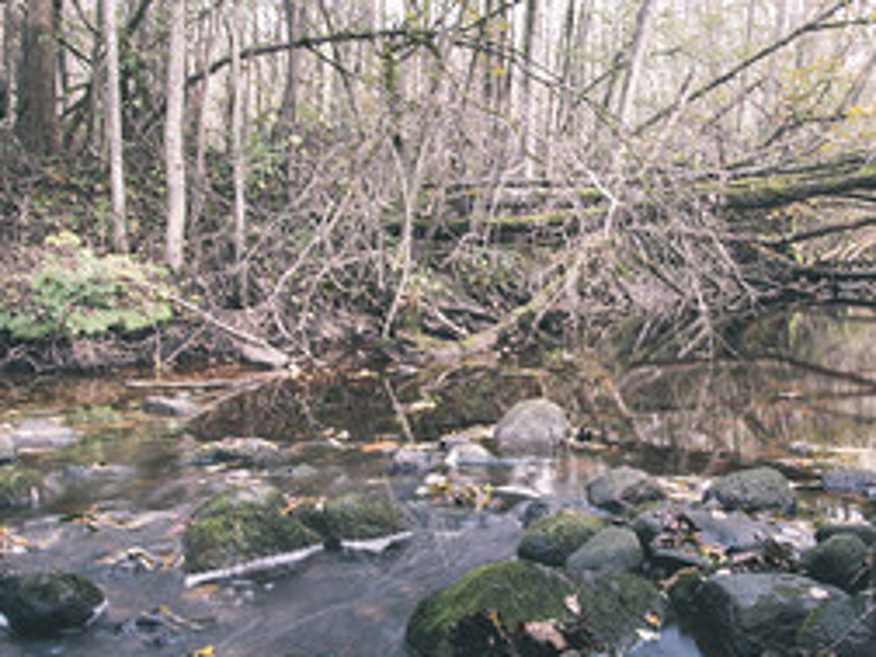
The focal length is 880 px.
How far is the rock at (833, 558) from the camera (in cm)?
422.3
